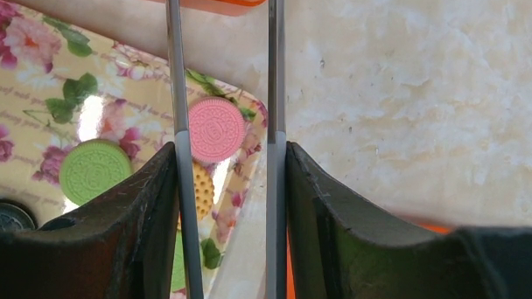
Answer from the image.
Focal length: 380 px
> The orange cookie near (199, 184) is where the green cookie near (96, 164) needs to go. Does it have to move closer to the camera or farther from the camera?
closer
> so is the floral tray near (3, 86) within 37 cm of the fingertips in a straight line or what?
yes
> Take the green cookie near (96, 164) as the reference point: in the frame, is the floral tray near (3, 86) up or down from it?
up
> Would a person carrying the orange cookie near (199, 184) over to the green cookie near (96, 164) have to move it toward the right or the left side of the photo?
left
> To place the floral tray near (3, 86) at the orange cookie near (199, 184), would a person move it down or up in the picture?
down
